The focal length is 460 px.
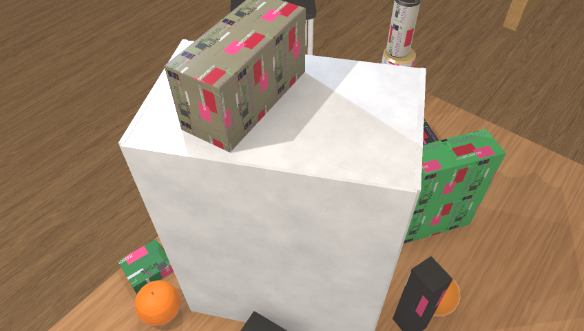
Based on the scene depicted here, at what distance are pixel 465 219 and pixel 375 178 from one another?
54.4 centimetres

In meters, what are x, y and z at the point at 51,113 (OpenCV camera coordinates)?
(-1.328, -0.287, 2.566)

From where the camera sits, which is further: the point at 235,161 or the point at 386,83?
the point at 386,83

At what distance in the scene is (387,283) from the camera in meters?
0.626

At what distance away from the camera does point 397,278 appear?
2.944ft

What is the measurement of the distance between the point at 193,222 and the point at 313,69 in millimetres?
254

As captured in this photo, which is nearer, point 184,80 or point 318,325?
point 184,80

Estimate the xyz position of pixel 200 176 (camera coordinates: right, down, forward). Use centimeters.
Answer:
(-10.4, 1.2, 52.9)

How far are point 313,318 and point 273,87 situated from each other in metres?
0.416

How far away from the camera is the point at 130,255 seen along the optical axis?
90.4 centimetres

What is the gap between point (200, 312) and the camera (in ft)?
2.807

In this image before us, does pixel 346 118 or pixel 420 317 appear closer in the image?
pixel 346 118

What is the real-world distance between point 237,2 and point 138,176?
6.760 ft

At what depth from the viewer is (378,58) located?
2853mm

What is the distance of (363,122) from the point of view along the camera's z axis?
1.764ft

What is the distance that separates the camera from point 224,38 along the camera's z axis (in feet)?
1.610

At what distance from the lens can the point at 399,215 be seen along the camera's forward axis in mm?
506
